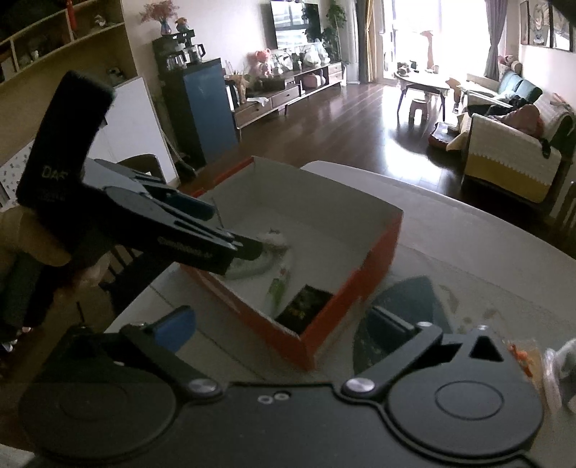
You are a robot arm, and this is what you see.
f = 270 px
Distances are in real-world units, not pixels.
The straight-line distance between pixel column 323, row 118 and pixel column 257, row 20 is 1.46 metres.
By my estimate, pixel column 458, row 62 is 2.75 metres from the camera.
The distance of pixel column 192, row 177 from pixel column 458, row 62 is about 4.20 metres.
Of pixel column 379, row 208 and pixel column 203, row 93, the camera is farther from pixel column 203, row 93.
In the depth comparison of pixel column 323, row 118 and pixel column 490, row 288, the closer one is pixel column 490, row 288.
